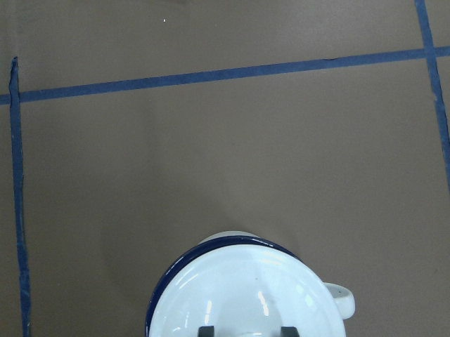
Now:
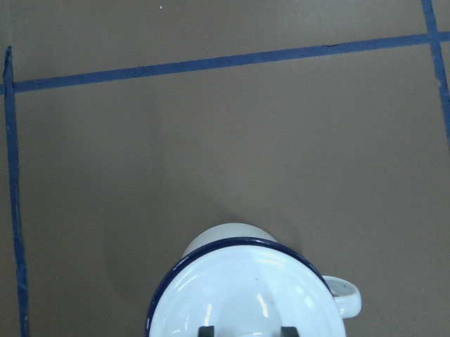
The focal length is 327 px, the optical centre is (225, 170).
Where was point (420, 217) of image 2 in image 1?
[415, 228]
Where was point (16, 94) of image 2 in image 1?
[21, 104]
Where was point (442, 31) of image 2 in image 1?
[438, 46]
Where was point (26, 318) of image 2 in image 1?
[28, 324]
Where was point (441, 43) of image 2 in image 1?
[437, 58]
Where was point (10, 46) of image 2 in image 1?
[16, 57]
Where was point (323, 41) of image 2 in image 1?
[322, 55]
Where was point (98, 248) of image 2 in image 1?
[100, 256]
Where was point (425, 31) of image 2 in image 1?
[422, 46]
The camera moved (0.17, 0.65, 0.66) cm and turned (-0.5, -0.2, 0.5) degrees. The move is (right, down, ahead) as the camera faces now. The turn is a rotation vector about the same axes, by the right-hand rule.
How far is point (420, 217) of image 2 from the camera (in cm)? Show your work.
Match in image 1: (415, 228)
Lens distortion: small
With the camera's turn undone = (415, 228) rotated by (0.5, 0.2, -0.5) degrees = (417, 224)
Parallax in y = 224 - 217 = 7 px, too small to triangulate
Estimated depth ≈ 29.4 cm
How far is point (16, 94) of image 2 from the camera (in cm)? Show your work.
Match in image 1: (21, 104)
Lens distortion: small
With the camera's turn undone = (21, 104) rotated by (0.5, 0.2, -0.5) degrees = (22, 103)
Parallax in y = 103 - 94 = 9 px, too small to triangulate
Estimated depth ≈ 30.3 cm
